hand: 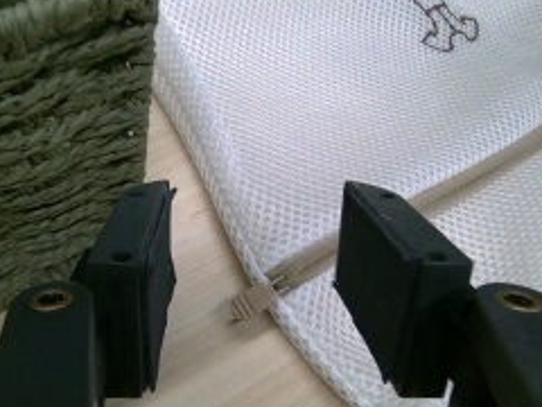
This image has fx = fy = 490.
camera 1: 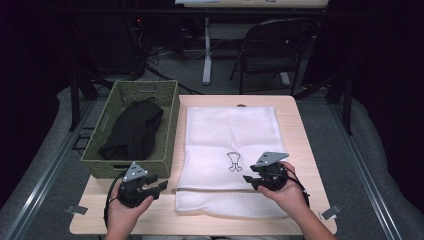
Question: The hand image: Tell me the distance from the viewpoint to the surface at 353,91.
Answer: 268 millimeters.

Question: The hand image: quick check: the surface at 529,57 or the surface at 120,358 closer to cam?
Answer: The surface at 120,358.

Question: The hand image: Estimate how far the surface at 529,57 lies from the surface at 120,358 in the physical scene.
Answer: 317 millimeters.

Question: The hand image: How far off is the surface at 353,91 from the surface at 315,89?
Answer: 21 millimeters.

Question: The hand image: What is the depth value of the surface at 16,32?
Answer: 91 millimeters.

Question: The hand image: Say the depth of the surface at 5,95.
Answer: 103 millimeters.

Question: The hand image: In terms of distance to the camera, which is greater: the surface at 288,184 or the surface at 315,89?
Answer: The surface at 315,89.

